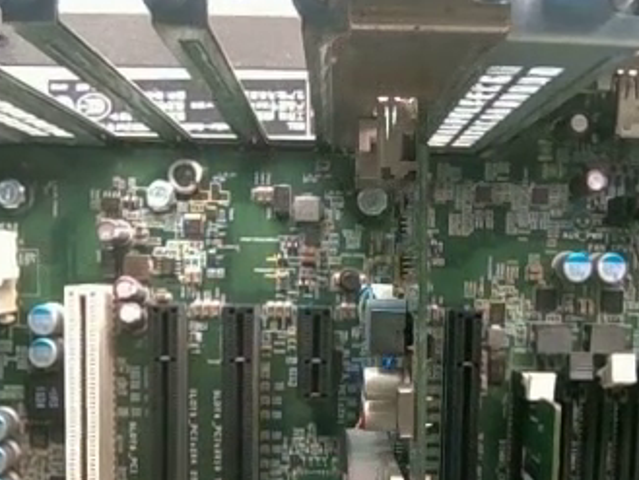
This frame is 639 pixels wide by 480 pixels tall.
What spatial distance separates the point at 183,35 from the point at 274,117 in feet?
0.25

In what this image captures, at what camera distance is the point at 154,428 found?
211 mm

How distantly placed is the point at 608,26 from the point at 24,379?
0.18 metres

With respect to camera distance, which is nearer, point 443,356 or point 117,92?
point 117,92

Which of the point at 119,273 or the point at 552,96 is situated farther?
the point at 119,273

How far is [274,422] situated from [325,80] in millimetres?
112

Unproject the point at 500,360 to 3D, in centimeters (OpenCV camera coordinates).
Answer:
(5.1, 3.4, 21.2)

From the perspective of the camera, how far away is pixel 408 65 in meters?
0.12

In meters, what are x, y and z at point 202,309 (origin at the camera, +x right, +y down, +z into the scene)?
(-0.032, 0.020, 0.214)

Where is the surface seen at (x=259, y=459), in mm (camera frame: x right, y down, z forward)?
(-17, 62, 212)

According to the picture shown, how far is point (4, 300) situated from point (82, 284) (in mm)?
21

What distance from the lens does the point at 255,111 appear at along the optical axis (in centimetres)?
17.4

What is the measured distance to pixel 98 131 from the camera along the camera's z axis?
0.20 metres

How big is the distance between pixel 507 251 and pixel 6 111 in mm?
131

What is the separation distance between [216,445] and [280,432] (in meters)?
0.02

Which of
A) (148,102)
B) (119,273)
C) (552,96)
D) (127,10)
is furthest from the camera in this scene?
(119,273)

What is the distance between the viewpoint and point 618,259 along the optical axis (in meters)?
0.20

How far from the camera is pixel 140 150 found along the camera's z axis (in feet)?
0.71

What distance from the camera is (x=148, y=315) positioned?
21.0 centimetres

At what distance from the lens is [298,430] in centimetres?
21.2

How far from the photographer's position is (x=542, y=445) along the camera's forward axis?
188mm

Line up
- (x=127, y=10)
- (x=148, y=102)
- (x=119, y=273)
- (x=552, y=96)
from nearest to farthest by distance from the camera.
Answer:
(x=127, y=10)
(x=552, y=96)
(x=148, y=102)
(x=119, y=273)

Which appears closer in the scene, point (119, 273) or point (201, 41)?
point (201, 41)
